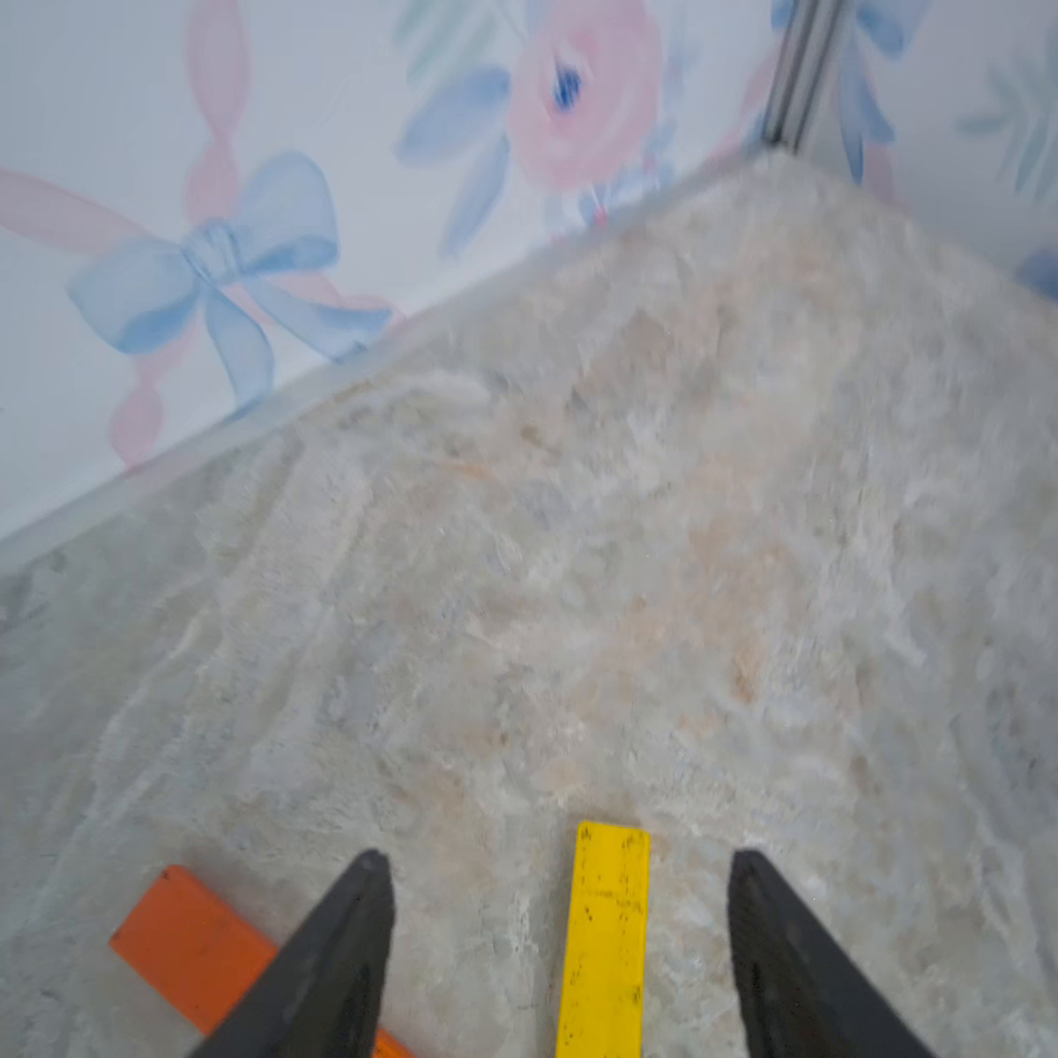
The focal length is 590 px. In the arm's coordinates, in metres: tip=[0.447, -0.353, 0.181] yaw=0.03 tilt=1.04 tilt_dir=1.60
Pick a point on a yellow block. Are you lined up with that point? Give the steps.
Yellow block: at (604, 935)
Spot straight below the gripper: (568, 916)
Gap right in the image ≈ 0.014 m
Gap up in the image ≈ -0.005 m
Image right, in the arm's axes = (cos(yaw), sin(yaw)) = (cos(0.03), sin(0.03)) = (1.000, 0.030)
Image up, in the arm's axes = (-sin(yaw), cos(yaw)) = (-0.030, 1.000)
Move = gap right × image right + gap up × image up = 0.014 × (1.000, 0.030) + (-0.005) × (-0.030, 1.000) = (0.014, -0.005) m
New position = tip + move = (0.447, -0.353) + (0.014, -0.005) = (0.461, -0.358) m
Length of the move = √(0.014² + (-0.005)²) = 0.015 m
Lined up (within 0.02 m)? 0.015 < 0.02, so yes
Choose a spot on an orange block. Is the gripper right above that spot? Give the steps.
Orange block: at (186, 945)
Spot straight below the gripper: (568, 916)
Gap right in the image ≈ -0.140 m
Gap up in the image ≈ -0.009 m
Image right, in the arm's axes = (cos(yaw), sin(yaw)) = (cos(0.03), sin(0.03)) = (1.000, 0.030)
Image up, in the arm's axes = (-sin(yaw), cos(yaw)) = (-0.030, 1.000)
Move = gap right × image right + gap up × image up = -0.140 × (1.000, 0.030) + (-0.009) × (-0.030, 1.000) = (-0.140, -0.013) m
New position = tip + move = (0.447, -0.353) + (-0.140, -0.013) = (0.307, -0.366) m
Length of the move = √((-0.140)² + (-0.013)²) = 0.141 m
Lined up (within 0.02 m)? 0.141 ≥ 0.02, so no
